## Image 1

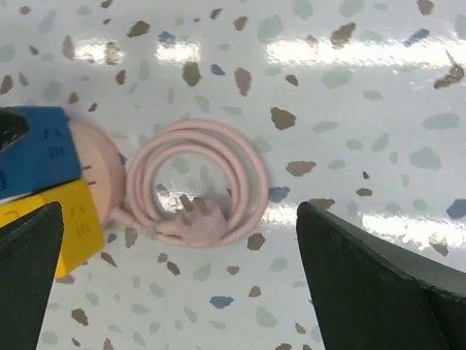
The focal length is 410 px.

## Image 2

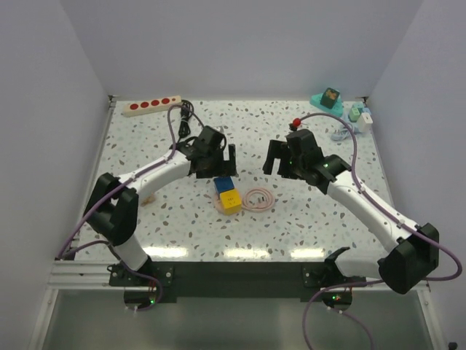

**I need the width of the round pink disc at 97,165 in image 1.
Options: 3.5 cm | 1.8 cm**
3.5 cm

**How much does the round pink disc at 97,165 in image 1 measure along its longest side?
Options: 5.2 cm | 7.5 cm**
7.5 cm

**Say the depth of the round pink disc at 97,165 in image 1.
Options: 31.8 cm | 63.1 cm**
31.8 cm

